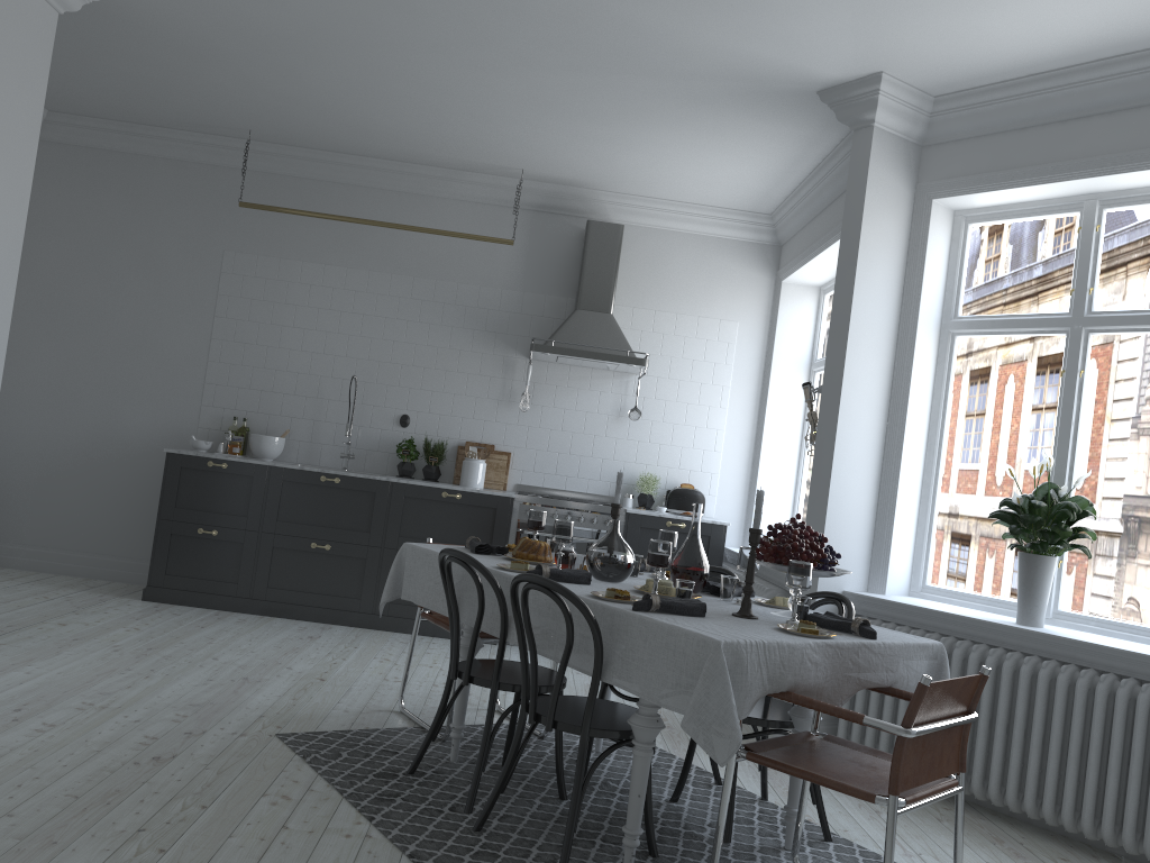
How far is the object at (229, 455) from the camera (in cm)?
724.1
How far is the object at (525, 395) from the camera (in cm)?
737.8
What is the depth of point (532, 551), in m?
4.217
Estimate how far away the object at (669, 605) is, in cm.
319.4
